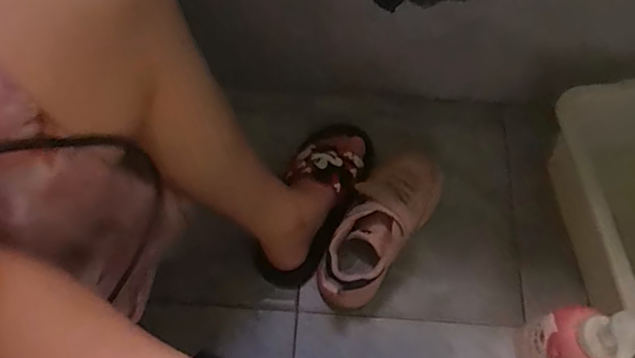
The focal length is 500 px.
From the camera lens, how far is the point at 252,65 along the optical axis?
0.742 m

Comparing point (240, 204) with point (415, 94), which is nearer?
point (240, 204)

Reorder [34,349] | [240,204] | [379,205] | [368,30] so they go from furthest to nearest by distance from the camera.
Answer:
[368,30]
[379,205]
[240,204]
[34,349]

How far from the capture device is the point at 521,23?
687mm

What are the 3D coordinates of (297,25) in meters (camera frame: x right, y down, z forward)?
(-0.028, -0.212, 0.691)

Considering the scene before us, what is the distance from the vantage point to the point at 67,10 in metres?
0.299

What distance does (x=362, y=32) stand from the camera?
710 mm

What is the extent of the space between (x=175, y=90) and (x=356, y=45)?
405mm

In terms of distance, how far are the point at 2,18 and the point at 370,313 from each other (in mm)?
530

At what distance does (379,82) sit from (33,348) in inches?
23.98

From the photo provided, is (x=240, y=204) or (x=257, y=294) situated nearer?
(x=240, y=204)

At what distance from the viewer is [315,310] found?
0.668 meters

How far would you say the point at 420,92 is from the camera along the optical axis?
0.789 metres

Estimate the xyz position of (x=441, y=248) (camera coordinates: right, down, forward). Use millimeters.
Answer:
(178, 99, 715)

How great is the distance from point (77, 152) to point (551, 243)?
0.607 meters

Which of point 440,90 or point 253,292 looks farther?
point 440,90

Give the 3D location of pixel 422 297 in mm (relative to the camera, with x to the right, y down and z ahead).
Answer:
(142, 160, 674)

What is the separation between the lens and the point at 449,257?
711mm

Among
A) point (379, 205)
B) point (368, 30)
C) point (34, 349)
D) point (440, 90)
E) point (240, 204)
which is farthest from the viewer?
point (440, 90)

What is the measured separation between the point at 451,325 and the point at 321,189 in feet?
0.825

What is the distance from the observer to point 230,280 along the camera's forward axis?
0.685 meters

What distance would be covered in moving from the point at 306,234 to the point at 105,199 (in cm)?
31.0

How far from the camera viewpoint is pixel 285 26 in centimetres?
69.1
